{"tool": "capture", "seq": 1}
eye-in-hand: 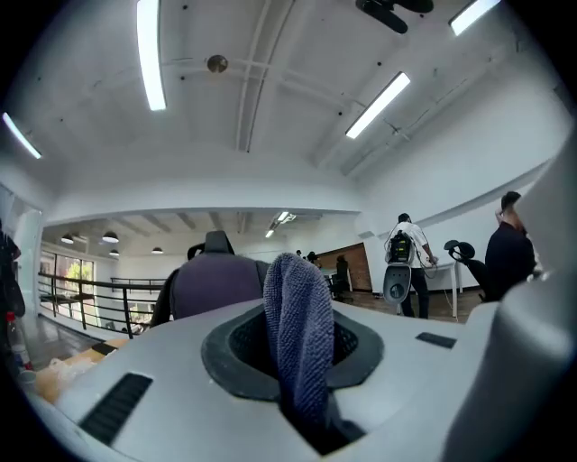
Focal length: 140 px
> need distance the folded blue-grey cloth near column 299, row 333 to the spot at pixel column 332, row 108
roughly 2.90 meters
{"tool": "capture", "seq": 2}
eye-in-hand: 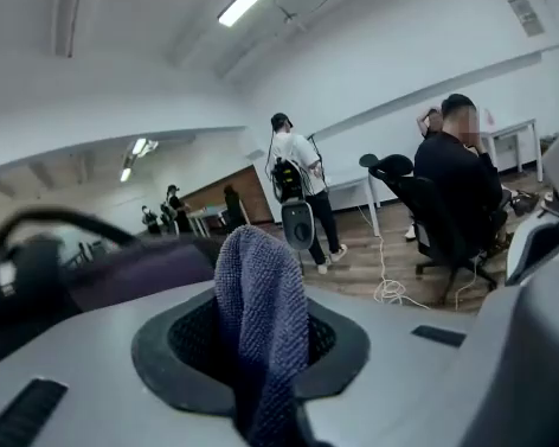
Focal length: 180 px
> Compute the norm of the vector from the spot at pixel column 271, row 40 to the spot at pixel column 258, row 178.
I'd say 2.59 meters.
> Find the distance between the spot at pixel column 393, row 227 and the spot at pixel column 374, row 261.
It's about 0.72 meters.
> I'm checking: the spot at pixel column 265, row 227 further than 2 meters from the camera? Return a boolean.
True
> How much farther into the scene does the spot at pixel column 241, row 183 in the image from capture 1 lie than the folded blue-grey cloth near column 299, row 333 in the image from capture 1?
2.27 meters.
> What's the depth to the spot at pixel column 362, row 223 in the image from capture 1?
About 3.24 meters.
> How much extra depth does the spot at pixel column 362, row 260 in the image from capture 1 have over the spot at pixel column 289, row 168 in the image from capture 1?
Looks like 0.77 meters.
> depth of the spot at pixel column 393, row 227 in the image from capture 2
The spot at pixel column 393, row 227 in the image from capture 2 sits about 2.20 meters away.
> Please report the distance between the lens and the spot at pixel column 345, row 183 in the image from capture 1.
That's 3.26 meters.
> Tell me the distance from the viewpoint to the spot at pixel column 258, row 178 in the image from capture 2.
It's roughly 3.70 meters from the lens.
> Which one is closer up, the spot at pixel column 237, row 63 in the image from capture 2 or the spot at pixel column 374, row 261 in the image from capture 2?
That would be the spot at pixel column 374, row 261 in the image from capture 2.
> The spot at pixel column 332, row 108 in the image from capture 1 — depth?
Looks like 1.84 meters.
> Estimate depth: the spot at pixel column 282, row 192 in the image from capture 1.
2.55 meters from the camera.
